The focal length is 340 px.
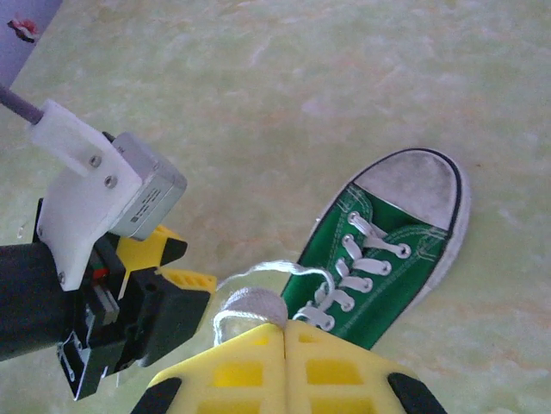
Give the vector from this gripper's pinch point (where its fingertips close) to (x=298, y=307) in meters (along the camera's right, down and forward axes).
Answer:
(0.012, 0.031, 0.134)

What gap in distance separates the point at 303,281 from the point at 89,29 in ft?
1.609

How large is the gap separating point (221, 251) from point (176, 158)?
0.387ft

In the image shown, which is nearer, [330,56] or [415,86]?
[415,86]

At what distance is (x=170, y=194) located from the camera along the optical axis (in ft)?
0.567

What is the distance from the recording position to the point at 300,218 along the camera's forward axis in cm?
28.6

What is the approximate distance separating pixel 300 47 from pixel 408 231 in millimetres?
231

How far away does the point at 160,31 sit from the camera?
16.82 inches

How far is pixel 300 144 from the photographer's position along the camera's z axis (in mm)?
309

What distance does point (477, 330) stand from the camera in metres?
0.221

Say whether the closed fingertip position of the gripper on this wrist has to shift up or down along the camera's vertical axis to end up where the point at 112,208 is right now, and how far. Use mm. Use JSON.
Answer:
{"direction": "up", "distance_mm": 36}

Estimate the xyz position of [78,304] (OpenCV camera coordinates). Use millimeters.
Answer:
(-101, 49, 168)

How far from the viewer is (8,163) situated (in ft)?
1.450

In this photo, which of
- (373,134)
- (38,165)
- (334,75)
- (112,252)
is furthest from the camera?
(38,165)

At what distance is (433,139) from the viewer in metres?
0.271

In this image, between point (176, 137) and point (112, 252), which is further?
point (176, 137)

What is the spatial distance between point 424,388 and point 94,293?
0.157 m

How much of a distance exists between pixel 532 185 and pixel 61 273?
302 mm

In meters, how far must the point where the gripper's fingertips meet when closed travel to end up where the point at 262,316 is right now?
0.013

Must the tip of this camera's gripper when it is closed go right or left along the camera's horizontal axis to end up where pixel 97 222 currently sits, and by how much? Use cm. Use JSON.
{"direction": "left", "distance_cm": 8.5}

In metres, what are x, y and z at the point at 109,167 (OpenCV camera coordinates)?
(-0.079, -0.019, 0.156)

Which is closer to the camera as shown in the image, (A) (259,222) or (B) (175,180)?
(B) (175,180)

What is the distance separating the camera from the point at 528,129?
25.0 cm

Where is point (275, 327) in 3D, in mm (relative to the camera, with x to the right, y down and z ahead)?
(-1, 31, 86)

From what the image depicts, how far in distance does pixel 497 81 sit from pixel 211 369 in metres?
0.308

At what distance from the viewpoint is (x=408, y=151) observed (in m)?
0.239

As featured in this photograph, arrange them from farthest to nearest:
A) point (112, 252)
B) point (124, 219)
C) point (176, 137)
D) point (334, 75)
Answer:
1. point (176, 137)
2. point (334, 75)
3. point (112, 252)
4. point (124, 219)
